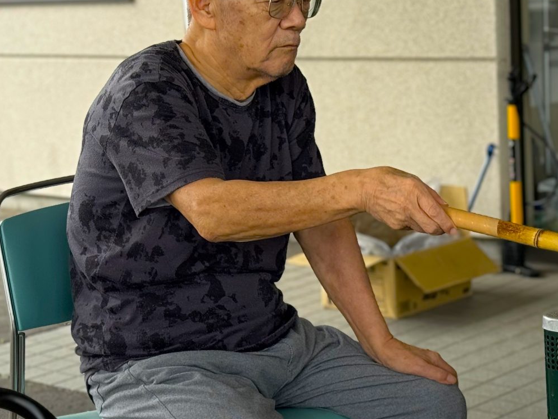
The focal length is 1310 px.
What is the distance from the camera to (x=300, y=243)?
121 inches

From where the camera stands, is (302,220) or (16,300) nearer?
(302,220)

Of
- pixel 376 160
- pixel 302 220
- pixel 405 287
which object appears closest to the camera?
pixel 302 220

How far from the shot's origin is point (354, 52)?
654cm

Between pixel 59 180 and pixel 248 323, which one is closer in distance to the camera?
pixel 248 323

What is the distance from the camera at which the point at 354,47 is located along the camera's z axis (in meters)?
6.53

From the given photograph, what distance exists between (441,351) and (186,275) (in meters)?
2.50

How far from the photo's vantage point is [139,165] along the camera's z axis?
2.52 m

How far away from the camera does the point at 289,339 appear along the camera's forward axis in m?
2.82

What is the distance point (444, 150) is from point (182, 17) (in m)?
1.75

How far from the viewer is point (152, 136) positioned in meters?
2.52

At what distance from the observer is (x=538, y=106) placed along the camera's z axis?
631cm

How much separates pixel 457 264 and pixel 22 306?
9.72ft

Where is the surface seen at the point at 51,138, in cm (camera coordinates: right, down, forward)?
(-138, -43, 797)

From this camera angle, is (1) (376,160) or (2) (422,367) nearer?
(2) (422,367)

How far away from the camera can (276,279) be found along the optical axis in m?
2.89

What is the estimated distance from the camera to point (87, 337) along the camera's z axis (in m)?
2.76

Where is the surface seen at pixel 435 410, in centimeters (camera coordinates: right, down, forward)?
(33, 42, 275)

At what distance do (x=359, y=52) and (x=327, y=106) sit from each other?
36cm

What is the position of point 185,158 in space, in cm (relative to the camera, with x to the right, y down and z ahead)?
(-18, -10, 248)

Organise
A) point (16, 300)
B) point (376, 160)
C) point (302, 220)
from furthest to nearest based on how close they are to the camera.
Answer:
point (376, 160) → point (16, 300) → point (302, 220)

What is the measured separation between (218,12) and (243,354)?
2.32 feet

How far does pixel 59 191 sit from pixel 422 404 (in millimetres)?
5320
